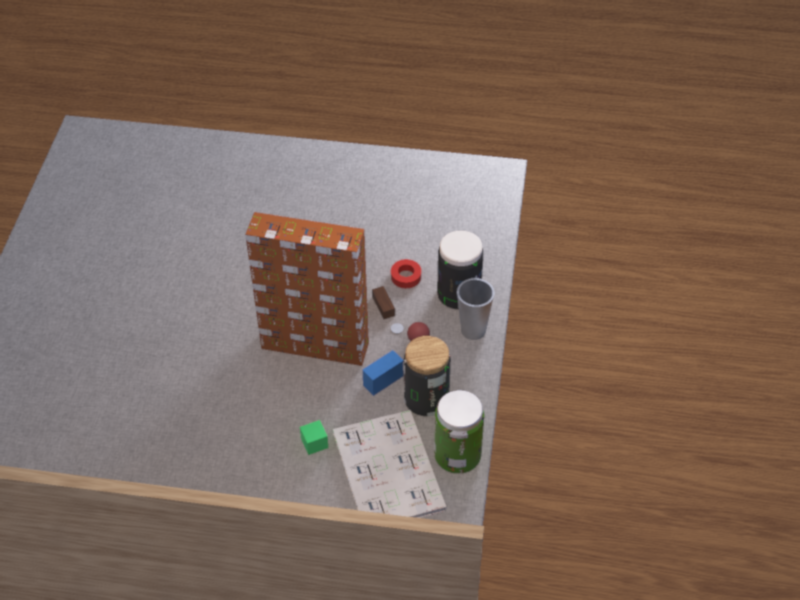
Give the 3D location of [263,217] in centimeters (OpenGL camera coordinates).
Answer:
(-23.1, 13.9, -221.0)

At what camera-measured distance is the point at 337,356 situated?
94.05 inches

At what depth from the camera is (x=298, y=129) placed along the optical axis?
13.484ft

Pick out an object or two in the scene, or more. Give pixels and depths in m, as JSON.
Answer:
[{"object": "block", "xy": [314, 437], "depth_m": 2.250}]

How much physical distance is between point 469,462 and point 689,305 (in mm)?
1595

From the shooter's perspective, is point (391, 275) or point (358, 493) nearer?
point (358, 493)

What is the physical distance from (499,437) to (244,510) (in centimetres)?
163.5

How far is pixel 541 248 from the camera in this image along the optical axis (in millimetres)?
3776

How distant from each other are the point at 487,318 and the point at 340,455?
37.6 centimetres

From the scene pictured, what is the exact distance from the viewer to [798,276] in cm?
370.1

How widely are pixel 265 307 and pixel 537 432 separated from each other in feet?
4.07

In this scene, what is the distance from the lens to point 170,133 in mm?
2805

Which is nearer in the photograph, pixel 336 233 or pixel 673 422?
pixel 336 233

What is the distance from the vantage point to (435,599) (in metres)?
1.90

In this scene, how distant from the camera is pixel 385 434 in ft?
7.49

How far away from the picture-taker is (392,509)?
7.165 ft

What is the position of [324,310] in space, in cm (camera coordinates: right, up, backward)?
(-13.3, -1.8, -229.5)

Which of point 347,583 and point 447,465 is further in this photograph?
point 447,465
